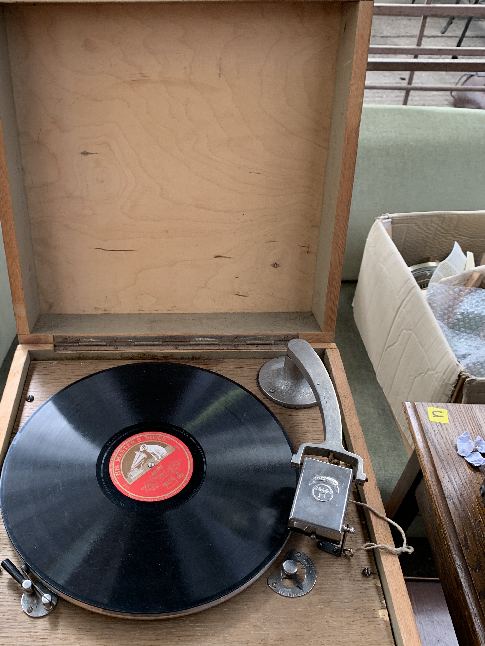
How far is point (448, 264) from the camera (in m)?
1.541
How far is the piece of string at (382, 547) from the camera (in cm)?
78.2
